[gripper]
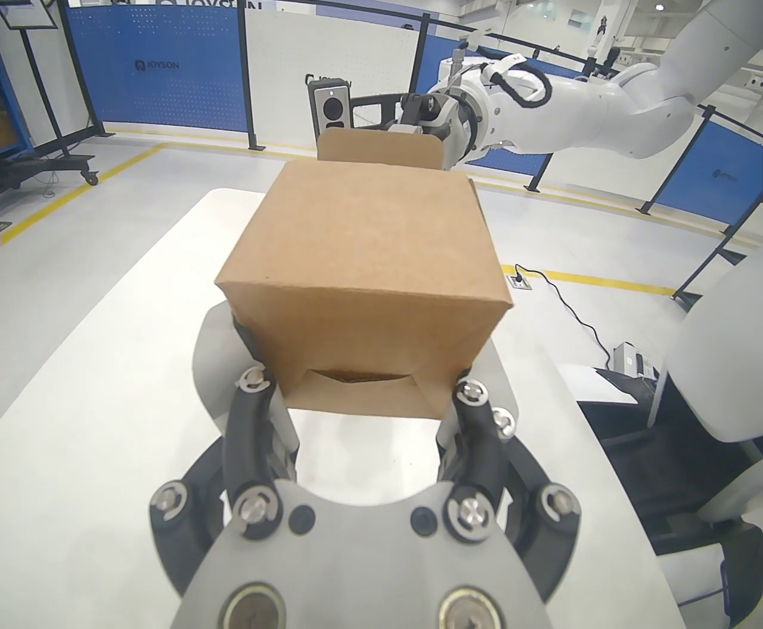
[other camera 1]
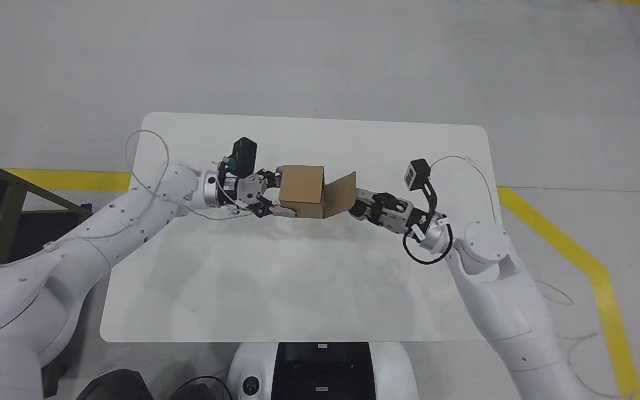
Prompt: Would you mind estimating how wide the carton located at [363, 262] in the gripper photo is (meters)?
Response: 0.081 metres

